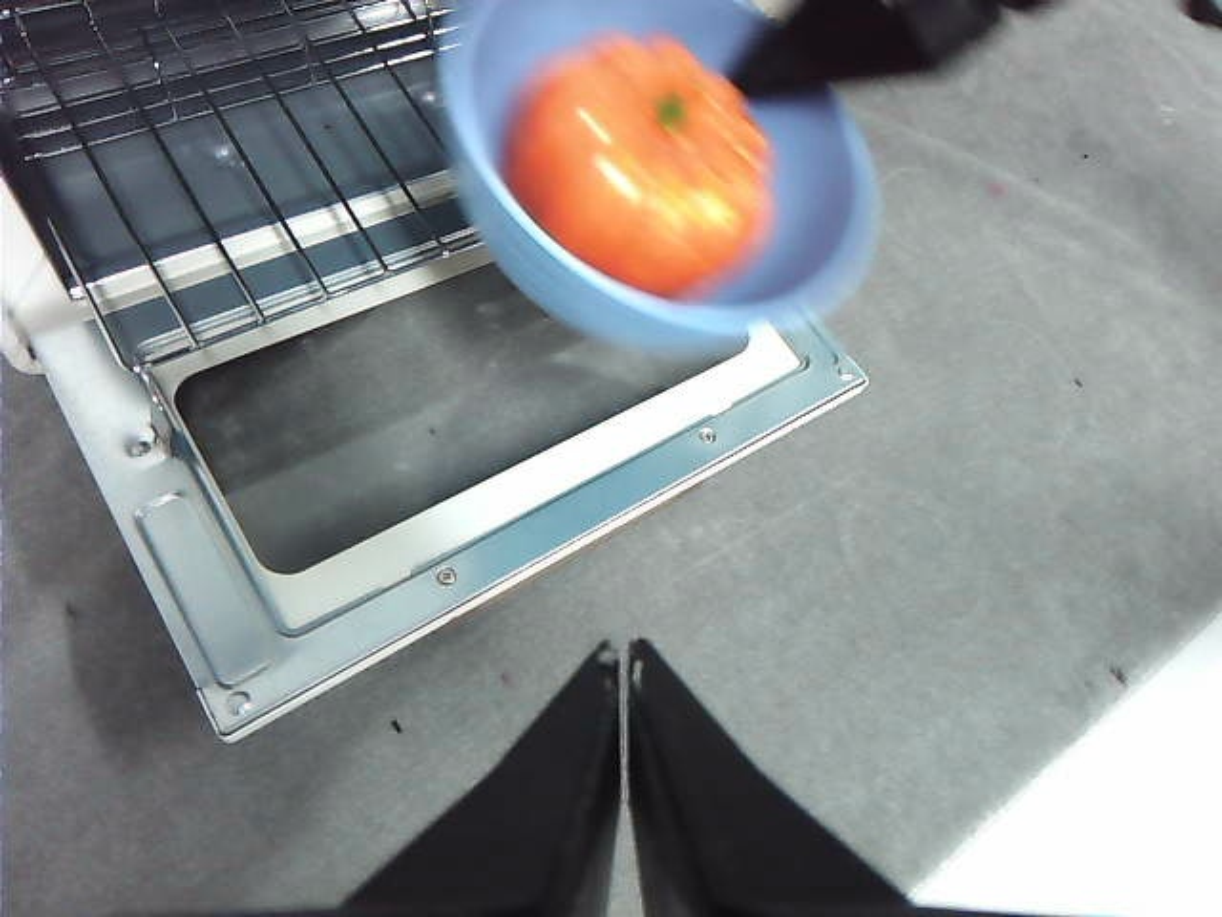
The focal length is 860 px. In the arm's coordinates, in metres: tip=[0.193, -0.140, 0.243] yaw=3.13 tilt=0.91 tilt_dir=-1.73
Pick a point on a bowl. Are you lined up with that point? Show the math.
Bowl: pixel (802, 251)
Where the gripper would land if it went straight down: (514, 856)
Offset right in the image ≈ 0.072 m
Offset up in the image ≈ 0.166 m
Image right, in the arm's axes = (cos(yaw), sin(yaw)) = (cos(3.13), sin(3.13)) = (-1.000, 0.012)
Image up, in the arm's axes = (-sin(yaw), cos(yaw)) = (-0.012, -1.000)
Move = offset right * image right + offset up * image up = 0.072 * (-1.000, 0.012) + 0.166 * (-0.012, -1.000) = (-0.074, -0.165) m
Goal = tip + move = (0.193, -0.140) + (-0.074, -0.165) = (0.119, -0.305) m
Distance to move = sqrt((-0.074)^2 + (-0.165)^2) = 0.181 m
Lined up (within 0.02 m)? 0.181 >= 0.02, so no
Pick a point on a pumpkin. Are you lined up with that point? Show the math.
Pumpkin: pixel (640, 161)
Where the gripper would land if it went straight down: (514, 856)
Offset right in the image ≈ 0.014 m
Offset up in the image ≈ 0.168 m
Image right, in the arm's axes = (cos(yaw), sin(yaw)) = (cos(3.13), sin(3.13)) = (-1.000, 0.012)
Image up, in the arm's axes = (-sin(yaw), cos(yaw)) = (-0.012, -1.000)
Move = offset right * image right + offset up * image up = 0.014 * (-1.000, 0.012) + 0.168 * (-0.012, -1.000) = (-0.016, -0.168) m
Goal = tip + move = (0.193, -0.140) + (-0.016, -0.168) = (0.177, -0.308) m
Distance to move = sqrt((-0.016)^2 + (-0.168)^2) = 0.169 m
Lined up (within 0.02 m)? 0.169 >= 0.02, so no
